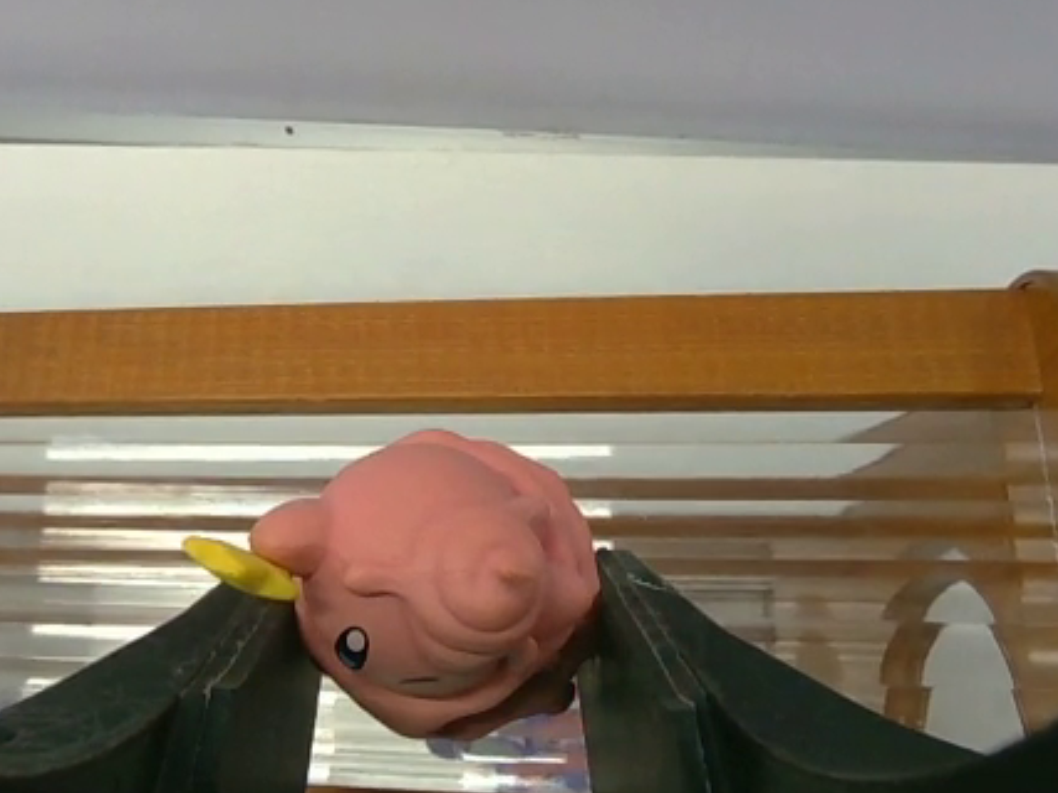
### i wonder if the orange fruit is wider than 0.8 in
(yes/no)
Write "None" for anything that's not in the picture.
None

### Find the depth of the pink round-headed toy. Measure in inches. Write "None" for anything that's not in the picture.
3.8

